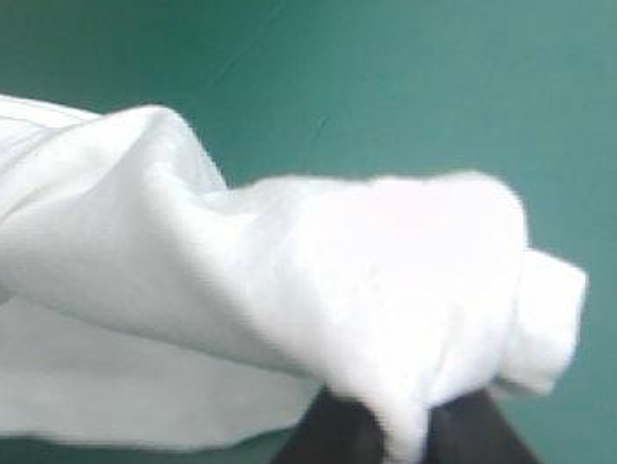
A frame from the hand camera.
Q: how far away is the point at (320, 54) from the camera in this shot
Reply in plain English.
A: The point at (320, 54) is at a depth of 33.0 cm.
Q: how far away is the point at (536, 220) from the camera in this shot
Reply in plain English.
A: The point at (536, 220) is at a depth of 30.1 cm.
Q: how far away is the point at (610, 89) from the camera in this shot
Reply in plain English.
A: The point at (610, 89) is at a depth of 31.3 cm.
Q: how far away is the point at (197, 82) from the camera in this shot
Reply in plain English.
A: The point at (197, 82) is at a depth of 33.2 cm.
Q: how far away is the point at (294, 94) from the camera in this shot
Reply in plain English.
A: The point at (294, 94) is at a depth of 32.6 cm.
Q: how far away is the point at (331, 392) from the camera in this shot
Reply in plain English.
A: The point at (331, 392) is at a depth of 10.3 cm.
